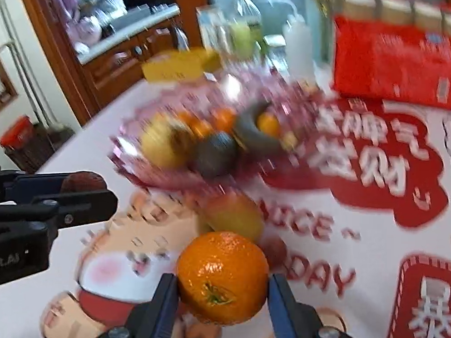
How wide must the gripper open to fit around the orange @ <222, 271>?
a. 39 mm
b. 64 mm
a. 39 mm
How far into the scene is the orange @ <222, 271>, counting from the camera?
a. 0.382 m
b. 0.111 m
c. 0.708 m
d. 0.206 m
b. 0.111 m
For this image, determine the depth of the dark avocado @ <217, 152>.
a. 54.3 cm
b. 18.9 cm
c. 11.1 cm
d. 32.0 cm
d. 32.0 cm
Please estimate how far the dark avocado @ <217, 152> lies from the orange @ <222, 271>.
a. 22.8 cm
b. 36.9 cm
a. 22.8 cm
